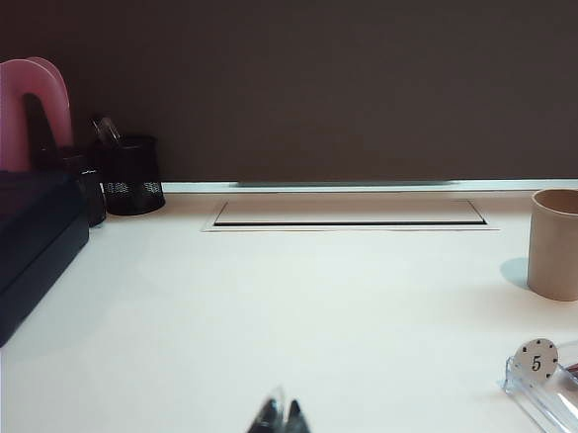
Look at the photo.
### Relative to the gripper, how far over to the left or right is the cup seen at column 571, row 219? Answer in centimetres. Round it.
22 cm to the right

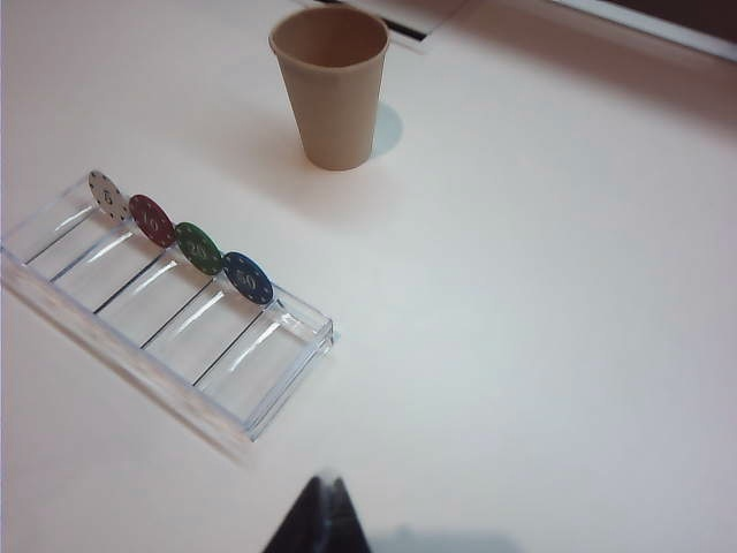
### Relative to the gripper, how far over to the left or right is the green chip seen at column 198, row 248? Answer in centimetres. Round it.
10 cm to the left

